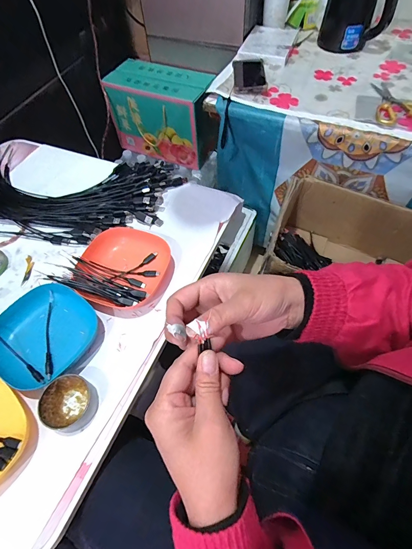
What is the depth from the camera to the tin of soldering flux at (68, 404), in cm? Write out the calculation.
Edges: (38, 404), (98, 404)
Physical size across the line of sight ≈ 7.6 cm
Apparent size = 98 - 38 = 60 px
Focal length ≈ 310 px
Depth = focal length · physical size / apparent size = 310 · 7.6 / 60 = 39.3 cm
